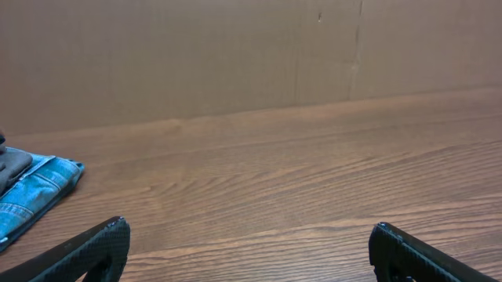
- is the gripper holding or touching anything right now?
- no, there's nothing between its fingers.
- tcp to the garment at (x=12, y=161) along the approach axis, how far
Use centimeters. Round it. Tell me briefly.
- It's 21 centimetres.
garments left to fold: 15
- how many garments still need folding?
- 15 garments
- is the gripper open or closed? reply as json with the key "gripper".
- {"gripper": "open"}
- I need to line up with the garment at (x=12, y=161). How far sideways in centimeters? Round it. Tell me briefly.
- That's 31 centimetres left.
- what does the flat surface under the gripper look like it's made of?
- wood or wood laminate
